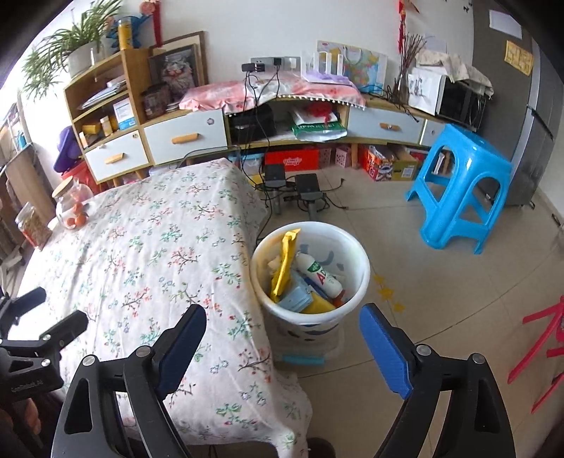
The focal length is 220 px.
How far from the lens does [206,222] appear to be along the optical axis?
1.253 ft

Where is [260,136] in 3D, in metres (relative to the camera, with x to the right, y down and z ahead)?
(-0.102, -0.493, 0.871)

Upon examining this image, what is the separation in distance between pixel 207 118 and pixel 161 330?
2.709 ft

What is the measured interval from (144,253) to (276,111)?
97.3 centimetres

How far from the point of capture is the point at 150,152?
2.582 ft

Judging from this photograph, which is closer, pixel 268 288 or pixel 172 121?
pixel 268 288

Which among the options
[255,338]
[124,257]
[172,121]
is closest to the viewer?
[255,338]

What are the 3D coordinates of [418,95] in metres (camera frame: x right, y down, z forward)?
(0.776, -0.878, 0.835)

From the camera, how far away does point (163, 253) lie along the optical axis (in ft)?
1.11

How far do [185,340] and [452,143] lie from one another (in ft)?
3.16

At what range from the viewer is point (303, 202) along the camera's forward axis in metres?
0.91

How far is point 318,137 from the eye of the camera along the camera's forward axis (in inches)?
34.51

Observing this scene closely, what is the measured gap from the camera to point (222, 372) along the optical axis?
0.698 feet

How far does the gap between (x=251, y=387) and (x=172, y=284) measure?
19.0cm

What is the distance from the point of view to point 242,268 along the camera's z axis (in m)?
0.32

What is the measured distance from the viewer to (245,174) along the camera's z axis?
0.91 meters

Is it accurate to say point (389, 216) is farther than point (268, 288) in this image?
Yes

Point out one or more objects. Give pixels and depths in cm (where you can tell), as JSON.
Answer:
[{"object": "blue stool", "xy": [458, 198], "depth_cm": 58.8}, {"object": "white bottle", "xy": [319, 274], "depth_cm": 40.5}, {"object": "pale blue pack", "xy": [293, 299], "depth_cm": 30.7}, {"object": "white bucket", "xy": [310, 313]}, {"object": "yellow packet", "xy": [283, 264], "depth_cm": 30.7}]
